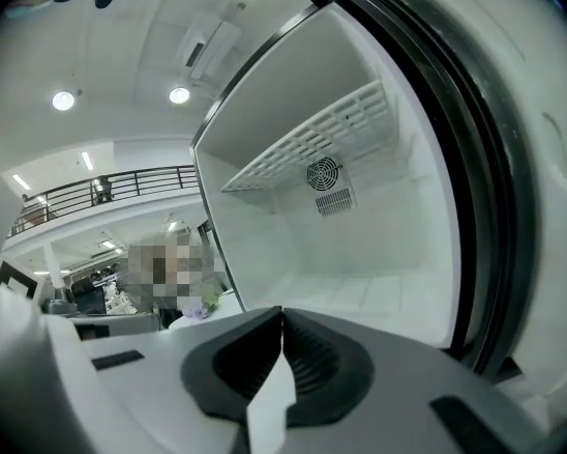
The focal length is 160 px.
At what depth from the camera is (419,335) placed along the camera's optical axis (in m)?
0.129

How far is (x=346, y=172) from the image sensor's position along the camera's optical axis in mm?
330

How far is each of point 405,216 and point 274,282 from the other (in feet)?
1.148

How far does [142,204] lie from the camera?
3.176 metres

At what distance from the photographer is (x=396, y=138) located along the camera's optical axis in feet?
0.697

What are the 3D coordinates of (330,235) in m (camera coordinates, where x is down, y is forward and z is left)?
(0.022, 0.391, -0.121)

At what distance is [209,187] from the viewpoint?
1.109 ft

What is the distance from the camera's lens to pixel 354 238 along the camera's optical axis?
352mm

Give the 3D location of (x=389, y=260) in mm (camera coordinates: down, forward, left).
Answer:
(73, 303, -236)

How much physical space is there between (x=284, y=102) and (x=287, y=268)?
41.0cm

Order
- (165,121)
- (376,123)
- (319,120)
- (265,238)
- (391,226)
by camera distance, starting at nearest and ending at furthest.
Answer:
(319,120)
(376,123)
(391,226)
(265,238)
(165,121)

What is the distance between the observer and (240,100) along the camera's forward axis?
0.226 m

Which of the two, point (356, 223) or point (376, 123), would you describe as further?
point (356, 223)

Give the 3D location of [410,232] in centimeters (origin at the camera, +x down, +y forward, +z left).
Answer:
(0.9, 26.6, -25.7)

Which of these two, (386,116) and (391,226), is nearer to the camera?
(386,116)

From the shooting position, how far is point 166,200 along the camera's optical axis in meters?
3.631

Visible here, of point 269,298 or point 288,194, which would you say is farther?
point 288,194

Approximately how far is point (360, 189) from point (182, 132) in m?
5.816

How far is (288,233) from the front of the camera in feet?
1.567

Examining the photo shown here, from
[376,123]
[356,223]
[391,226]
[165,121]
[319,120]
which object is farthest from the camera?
[165,121]

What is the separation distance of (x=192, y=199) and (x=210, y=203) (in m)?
4.621

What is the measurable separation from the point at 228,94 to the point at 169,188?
4.844 metres

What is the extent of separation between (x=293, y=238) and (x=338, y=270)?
0.161 meters
